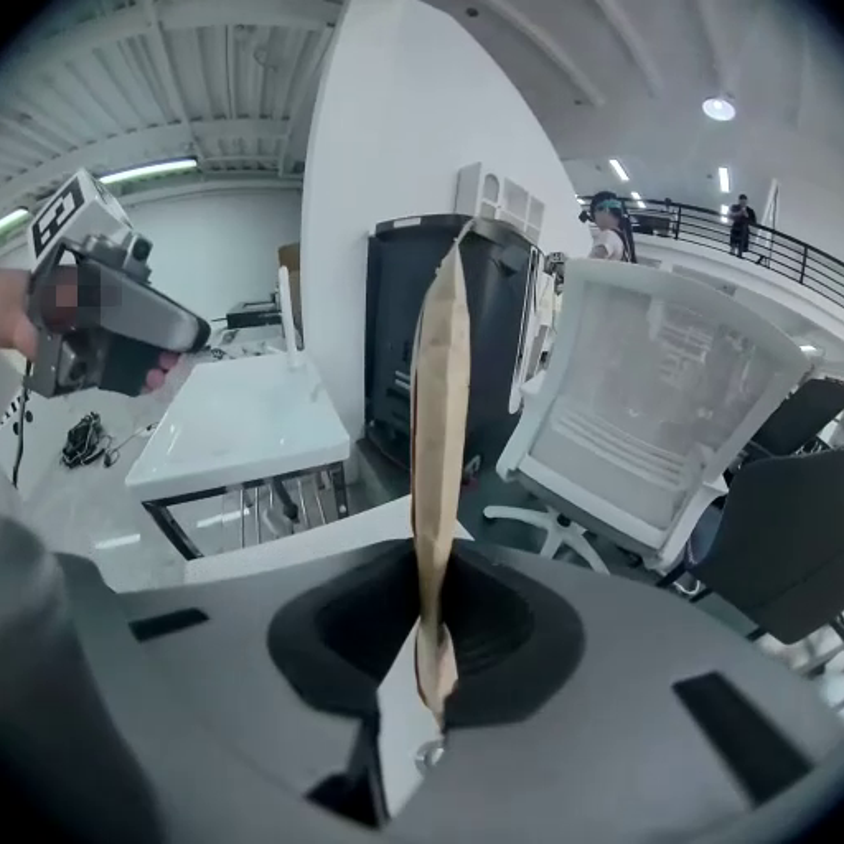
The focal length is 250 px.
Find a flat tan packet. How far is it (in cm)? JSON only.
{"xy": [439, 431], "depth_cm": 7.7}
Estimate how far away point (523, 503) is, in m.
0.985
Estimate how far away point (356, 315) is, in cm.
97.2
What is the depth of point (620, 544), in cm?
43.3
